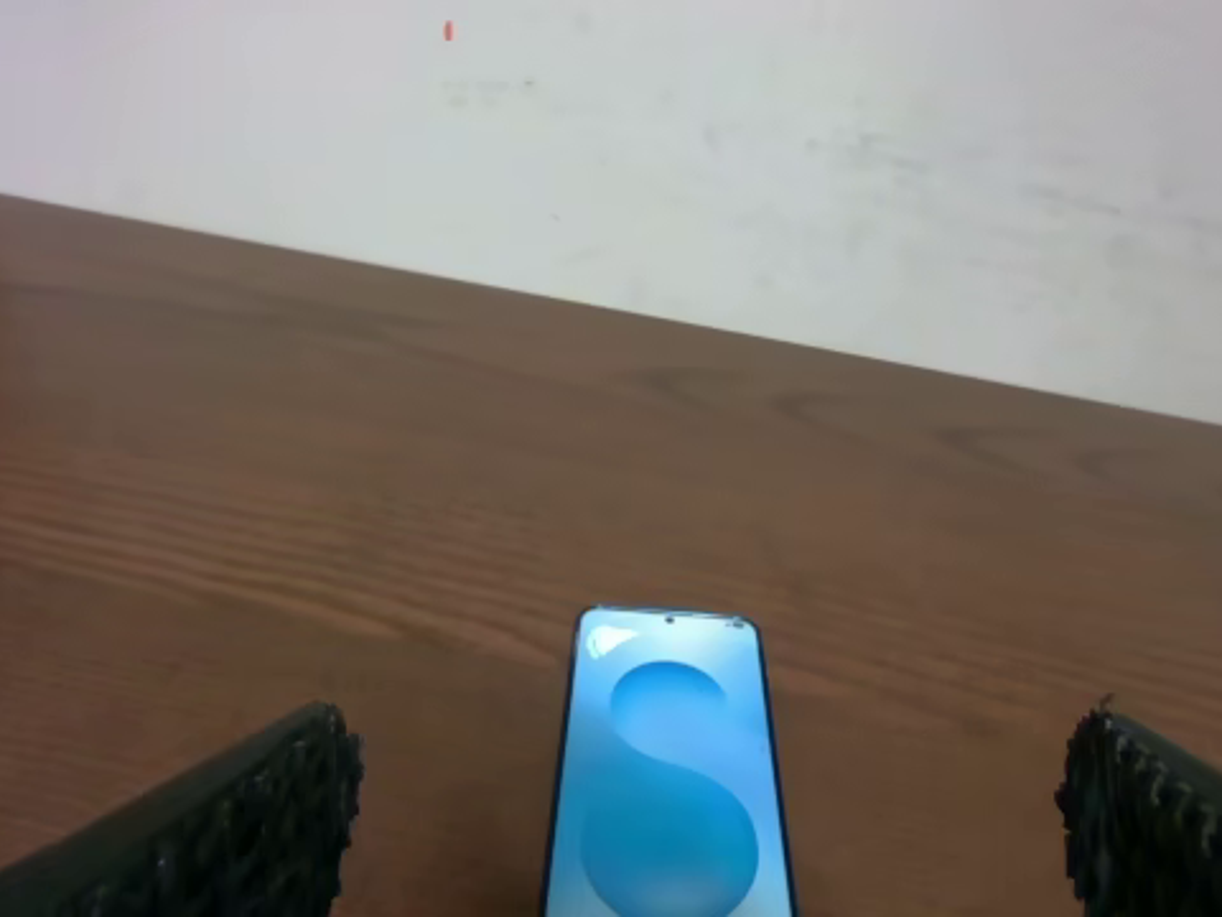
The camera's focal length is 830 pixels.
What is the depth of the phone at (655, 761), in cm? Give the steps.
Real span: about 7.4 cm
Edges: (561, 761), (775, 761)
Span in the image = 775 - 561 = 214 px
Depth = focal length * real span / span in the image = 830 * 7.4 / 214 = 28.7 cm
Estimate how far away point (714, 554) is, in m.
0.401
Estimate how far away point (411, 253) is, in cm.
61.8
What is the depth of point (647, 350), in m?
0.579
